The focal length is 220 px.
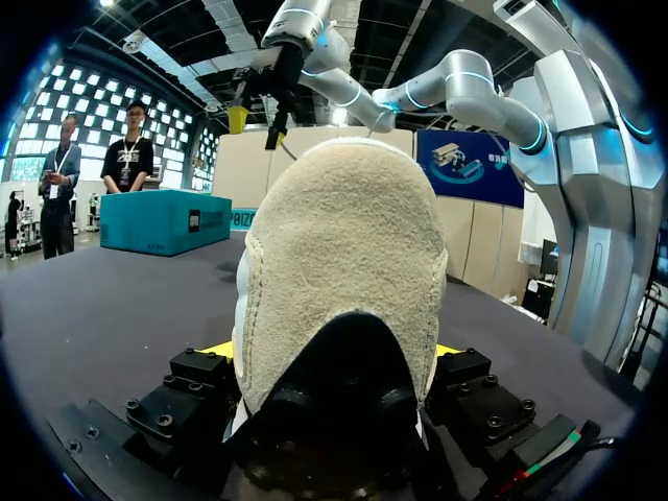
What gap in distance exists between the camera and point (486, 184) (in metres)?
1.478

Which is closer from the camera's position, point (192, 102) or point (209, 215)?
point (209, 215)

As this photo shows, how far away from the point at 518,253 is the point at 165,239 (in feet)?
10.472

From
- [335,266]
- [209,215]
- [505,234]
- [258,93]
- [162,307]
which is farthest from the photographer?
[505,234]

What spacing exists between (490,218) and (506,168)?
80.6cm

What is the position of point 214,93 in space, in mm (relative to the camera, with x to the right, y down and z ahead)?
(-3577, -4941, 4642)

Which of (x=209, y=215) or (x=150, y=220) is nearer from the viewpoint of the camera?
(x=150, y=220)

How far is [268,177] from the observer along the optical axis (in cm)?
237.9

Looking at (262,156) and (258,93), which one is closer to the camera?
(258,93)

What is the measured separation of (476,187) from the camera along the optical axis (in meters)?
1.536

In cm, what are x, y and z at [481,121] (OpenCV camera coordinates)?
(33.6, -30.1, 34.1)

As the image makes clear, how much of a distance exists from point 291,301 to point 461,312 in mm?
282

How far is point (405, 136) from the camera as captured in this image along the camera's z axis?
6.359 feet

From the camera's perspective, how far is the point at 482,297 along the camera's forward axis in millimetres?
320

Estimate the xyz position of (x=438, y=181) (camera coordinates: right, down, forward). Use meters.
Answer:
(0.946, -0.660, 1.714)

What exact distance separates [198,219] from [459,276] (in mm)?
2523

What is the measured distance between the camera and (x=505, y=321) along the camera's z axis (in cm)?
22.3

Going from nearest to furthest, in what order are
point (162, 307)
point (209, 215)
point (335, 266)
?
point (335, 266) < point (162, 307) < point (209, 215)

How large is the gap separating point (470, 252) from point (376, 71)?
5467mm

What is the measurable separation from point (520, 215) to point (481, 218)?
0.665m

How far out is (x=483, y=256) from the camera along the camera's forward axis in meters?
2.115

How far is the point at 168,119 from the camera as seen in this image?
4342 millimetres

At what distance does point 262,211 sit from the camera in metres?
0.062
